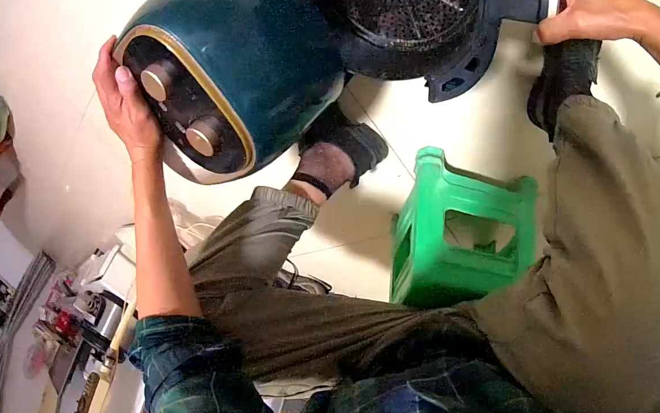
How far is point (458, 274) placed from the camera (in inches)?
20.61

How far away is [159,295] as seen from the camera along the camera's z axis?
32.9 centimetres

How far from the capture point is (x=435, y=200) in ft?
1.943

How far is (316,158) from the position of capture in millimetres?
592

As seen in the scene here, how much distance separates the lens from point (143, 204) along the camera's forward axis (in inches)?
13.80

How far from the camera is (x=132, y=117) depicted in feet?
1.075

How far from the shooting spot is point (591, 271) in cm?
13.8

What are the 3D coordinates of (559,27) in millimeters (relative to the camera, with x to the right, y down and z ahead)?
(171, -138, 201)

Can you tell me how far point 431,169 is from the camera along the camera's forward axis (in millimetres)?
636

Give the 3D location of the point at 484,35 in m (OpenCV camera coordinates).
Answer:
(0.135, -0.154, 0.268)

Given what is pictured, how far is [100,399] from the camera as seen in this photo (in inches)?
36.41

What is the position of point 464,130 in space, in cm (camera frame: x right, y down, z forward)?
(26.6, -15.1, 65.4)
